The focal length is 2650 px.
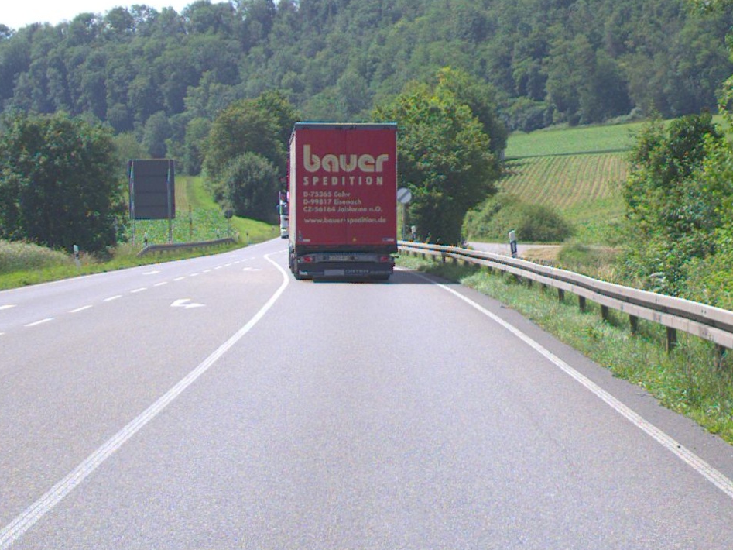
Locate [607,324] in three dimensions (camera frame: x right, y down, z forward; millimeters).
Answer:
(3219, 650, 35273)

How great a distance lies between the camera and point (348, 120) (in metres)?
65.1

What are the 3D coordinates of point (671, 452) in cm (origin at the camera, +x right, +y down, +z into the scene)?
(202, 117, 1752)

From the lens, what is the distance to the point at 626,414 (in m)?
20.7

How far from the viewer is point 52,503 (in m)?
14.4

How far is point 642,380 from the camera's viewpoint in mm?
25606

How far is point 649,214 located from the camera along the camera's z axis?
63.1 metres

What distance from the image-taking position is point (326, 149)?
64.9m

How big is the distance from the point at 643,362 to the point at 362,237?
3774 cm

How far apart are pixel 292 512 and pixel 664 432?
5851 millimetres

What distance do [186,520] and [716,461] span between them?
4.60 meters

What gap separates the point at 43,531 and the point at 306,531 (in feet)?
4.29

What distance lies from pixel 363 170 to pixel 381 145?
0.75 meters

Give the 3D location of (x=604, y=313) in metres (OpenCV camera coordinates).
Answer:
(3.48, 0.55, 38.76)

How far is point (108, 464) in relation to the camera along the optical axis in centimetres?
1666

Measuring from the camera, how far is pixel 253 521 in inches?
534

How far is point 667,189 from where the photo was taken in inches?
2437

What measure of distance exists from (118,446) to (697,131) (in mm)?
44294
